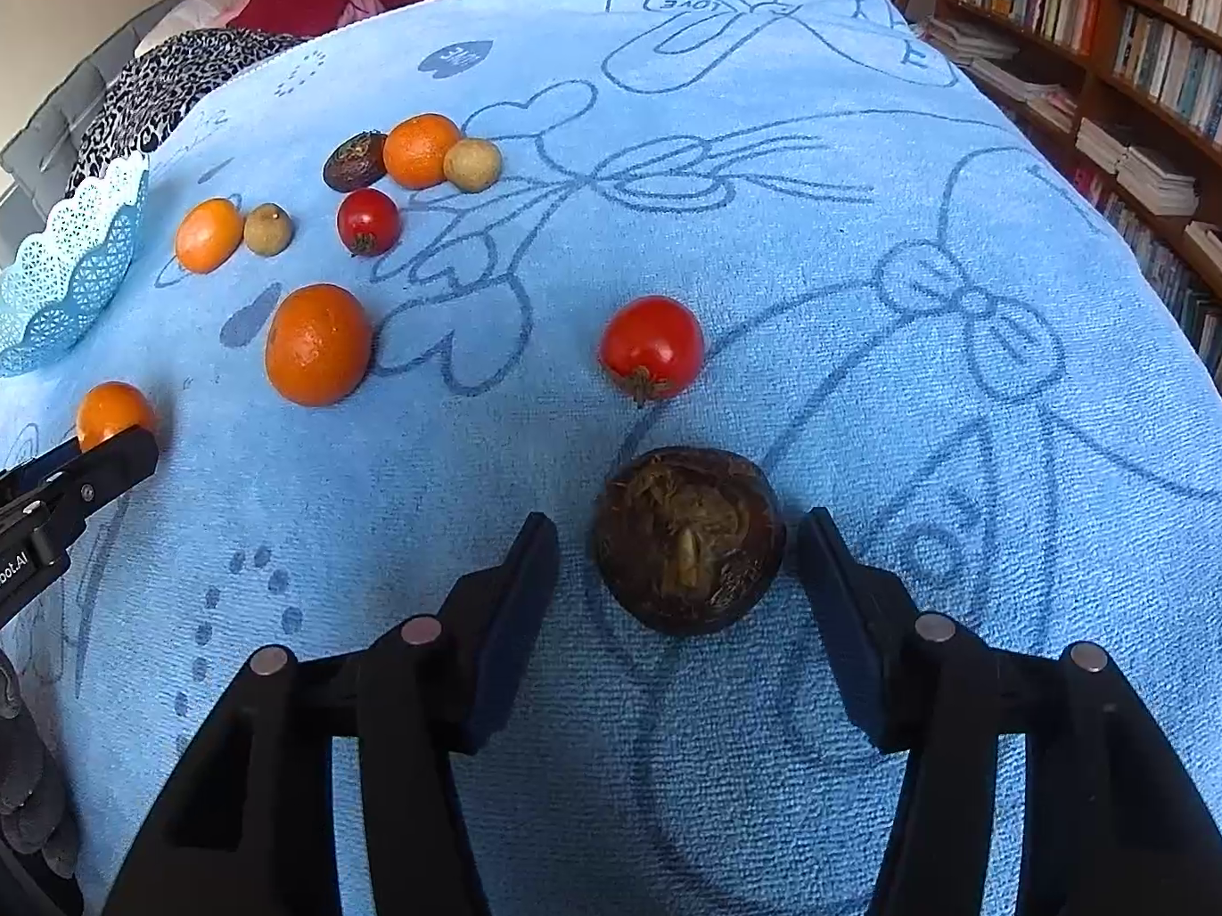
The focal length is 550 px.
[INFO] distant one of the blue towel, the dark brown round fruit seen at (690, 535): the blue towel
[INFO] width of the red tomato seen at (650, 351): 1.0 inches
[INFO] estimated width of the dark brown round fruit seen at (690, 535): 1.5 inches
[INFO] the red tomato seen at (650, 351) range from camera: 5.3 inches
